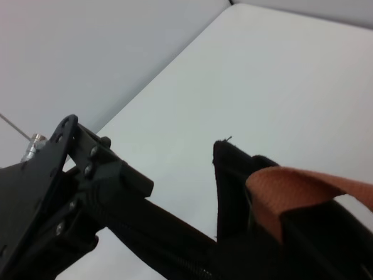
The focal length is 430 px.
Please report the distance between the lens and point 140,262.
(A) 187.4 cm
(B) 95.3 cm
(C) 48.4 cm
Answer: C
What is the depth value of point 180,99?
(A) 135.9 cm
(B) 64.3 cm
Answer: B
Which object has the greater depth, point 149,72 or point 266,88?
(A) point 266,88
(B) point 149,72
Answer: B
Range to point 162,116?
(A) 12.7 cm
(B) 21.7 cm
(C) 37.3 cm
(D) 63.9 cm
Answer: D
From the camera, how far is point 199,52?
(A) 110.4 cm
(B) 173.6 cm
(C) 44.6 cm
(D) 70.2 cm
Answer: D
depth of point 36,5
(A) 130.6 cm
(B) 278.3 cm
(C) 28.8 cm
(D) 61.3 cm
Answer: D
